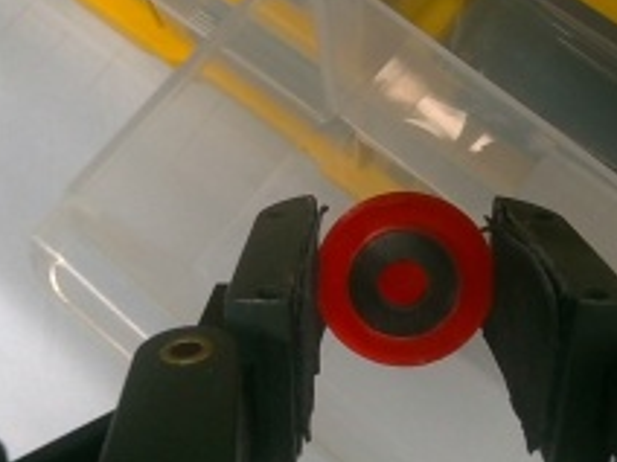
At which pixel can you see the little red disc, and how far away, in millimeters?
[405, 280], 88 millimeters

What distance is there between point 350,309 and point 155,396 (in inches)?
1.29

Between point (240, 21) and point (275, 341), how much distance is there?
72 mm

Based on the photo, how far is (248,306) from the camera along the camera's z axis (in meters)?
0.07

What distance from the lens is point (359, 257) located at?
8.9 centimetres

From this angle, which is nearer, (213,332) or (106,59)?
(213,332)

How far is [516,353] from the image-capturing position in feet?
0.28

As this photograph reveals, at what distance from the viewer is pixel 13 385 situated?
0.30 m

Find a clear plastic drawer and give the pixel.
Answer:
(173, 199)

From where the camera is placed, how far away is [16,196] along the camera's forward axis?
1.066ft

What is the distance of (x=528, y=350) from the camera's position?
0.08 metres

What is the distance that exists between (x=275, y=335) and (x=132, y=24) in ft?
0.91

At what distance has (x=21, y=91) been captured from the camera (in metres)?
0.34

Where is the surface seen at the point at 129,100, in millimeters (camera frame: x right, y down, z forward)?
(-91, -67, 332)

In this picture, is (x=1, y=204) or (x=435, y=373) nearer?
(x=435, y=373)

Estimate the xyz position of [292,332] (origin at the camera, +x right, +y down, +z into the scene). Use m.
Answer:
(-0.002, 0.012, 0.077)

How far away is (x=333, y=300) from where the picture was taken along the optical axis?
0.09 m

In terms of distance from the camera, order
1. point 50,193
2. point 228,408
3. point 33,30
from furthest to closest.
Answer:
point 33,30 > point 50,193 > point 228,408

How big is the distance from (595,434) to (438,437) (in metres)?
0.22
